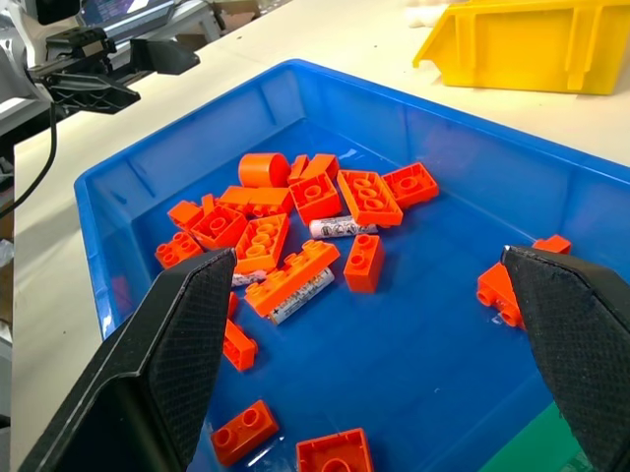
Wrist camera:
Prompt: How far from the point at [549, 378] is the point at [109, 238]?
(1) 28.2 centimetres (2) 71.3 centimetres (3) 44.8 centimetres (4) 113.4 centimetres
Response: (1)

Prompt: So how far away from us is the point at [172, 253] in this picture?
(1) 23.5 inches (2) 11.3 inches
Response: (2)

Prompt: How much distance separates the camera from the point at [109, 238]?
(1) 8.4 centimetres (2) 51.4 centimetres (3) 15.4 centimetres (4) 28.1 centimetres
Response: (4)

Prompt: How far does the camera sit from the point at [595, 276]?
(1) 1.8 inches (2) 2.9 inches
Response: (2)

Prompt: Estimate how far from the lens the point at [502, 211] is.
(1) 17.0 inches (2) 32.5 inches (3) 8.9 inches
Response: (3)

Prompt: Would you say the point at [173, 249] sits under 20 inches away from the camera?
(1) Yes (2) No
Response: (1)

